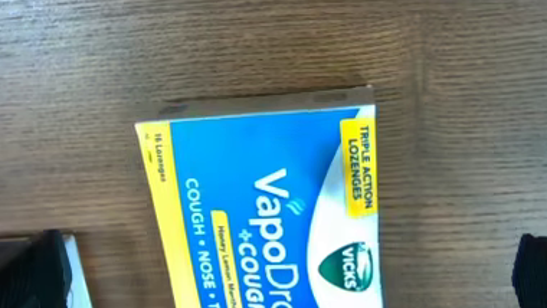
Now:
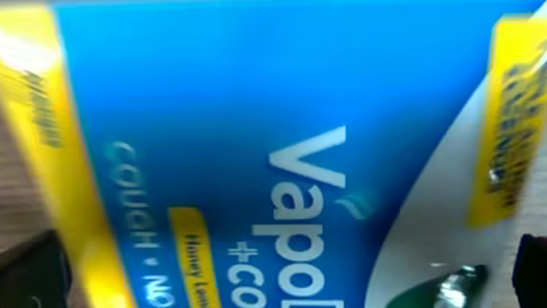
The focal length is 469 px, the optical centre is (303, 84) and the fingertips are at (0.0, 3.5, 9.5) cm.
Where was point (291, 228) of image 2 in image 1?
[266, 220]
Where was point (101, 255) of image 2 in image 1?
[178, 239]
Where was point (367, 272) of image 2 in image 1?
[305, 246]
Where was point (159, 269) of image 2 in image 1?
[205, 247]
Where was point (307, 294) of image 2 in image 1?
[278, 261]
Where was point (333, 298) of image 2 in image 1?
[291, 263]
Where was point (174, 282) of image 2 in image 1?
[213, 255]
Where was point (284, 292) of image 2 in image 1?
[266, 260]
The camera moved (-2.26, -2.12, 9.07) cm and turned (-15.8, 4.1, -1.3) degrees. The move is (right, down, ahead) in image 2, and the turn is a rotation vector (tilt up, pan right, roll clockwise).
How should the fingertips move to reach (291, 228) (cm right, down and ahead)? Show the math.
Match in image 1: (266, 220)
Lens distortion: small
Corrected for the turn = (266, 220) rotated by (15.8, -4.1, 1.3) degrees = (232, 86)
Shift in y = 86 - 228 = -142 px
Pixels from centre = 86 - 84 = 2 px
Depth = (focal length × move down - pixels from centre × move ahead) / shift = (469 × (-2.12) - 2 × 9.07) / (-142) = (-994.28 - 18.14) / (-142) = -1012.42 / (-142) = 7.1 cm
Right of the camera = (x - centre x) × depth / focal length = (291 - 303) × 7.1 / 469 = -0.2 cm
Down from the camera = (y - centre y) × depth / focal length = (228 - 84) × 7.1 / 469 = 2.2 cm
Offset = (right, down, depth) - fingertips = (-0.2, 2.2, 7.1) - (0.0, 3.5, 9.5) = (-0.2, -1.3, -2.4) cm
Between the fingers? no
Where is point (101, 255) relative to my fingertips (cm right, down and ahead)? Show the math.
Match in image 1: (178, 239)
Lens distortion: small
Corrected for the turn = (178, 239) rotated by (15.8, -4.1, 1.3) degrees = (146, 103)
Shift in y = 103 - 255 = -152 px
Pixels from centre = 103 - 84 = 19 px
Depth = (focal length × move down - pixels from centre × move ahead) / shift = (469 × (-2.12) - 19 × 9.07) / (-152) = (-994.28 - 172.33) / (-152) = -1166.61 / (-152) = 7.7 cm
Right of the camera = (x - centre x) × depth / focal length = (101 - 303) × 7.7 / 469 = -3.3 cm
Down from the camera = (y - centre y) × depth / focal length = (255 - 84) × 7.7 / 469 = 2.8 cm
Offset = (right, down, depth) - fingertips = (-3.3, 2.8, 7.7) - (0.0, 3.5, 9.5) = (-3.3, -0.7, -1.8) cm
Between the fingers? maybe
